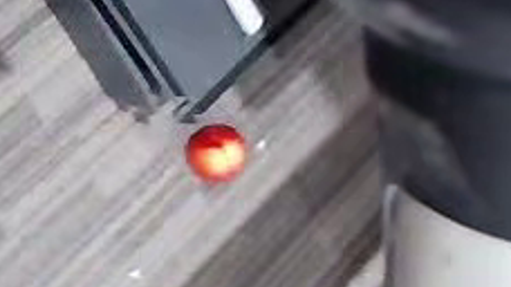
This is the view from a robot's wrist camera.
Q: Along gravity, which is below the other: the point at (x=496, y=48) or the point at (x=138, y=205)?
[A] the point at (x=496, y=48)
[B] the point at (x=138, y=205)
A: B
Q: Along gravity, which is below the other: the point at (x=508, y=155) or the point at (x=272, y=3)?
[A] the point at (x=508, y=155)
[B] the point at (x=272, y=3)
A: B
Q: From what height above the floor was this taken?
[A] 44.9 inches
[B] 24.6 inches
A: B
